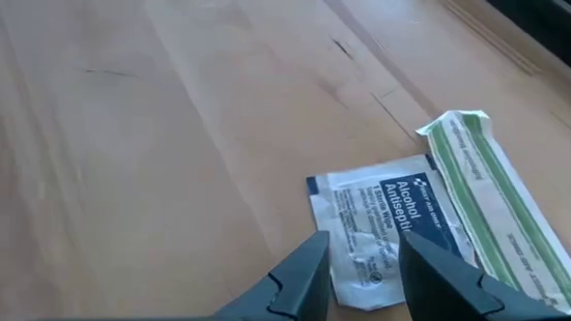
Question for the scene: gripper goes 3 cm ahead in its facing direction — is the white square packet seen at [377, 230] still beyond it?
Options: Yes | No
No
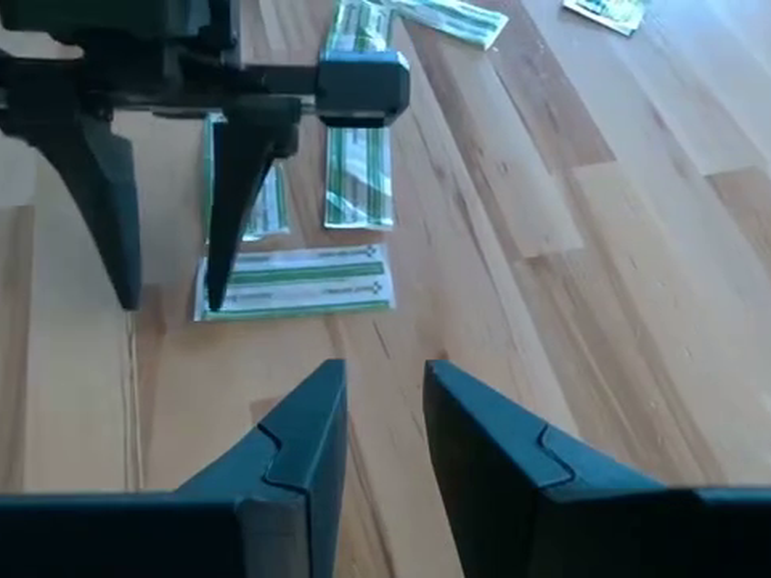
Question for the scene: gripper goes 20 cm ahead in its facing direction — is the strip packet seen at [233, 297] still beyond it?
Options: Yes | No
No
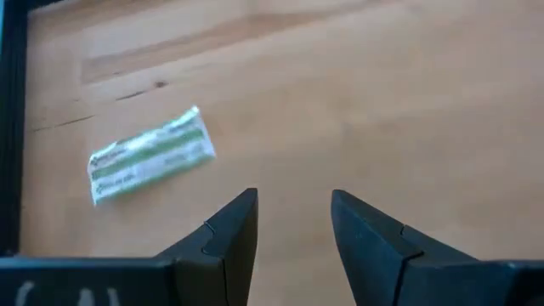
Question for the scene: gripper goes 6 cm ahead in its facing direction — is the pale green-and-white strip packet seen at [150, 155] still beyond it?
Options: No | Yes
Yes
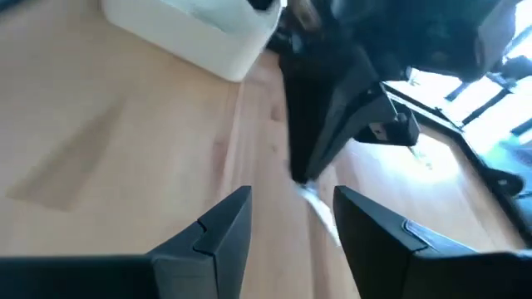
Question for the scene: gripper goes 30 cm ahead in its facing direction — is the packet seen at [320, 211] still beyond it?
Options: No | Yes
No
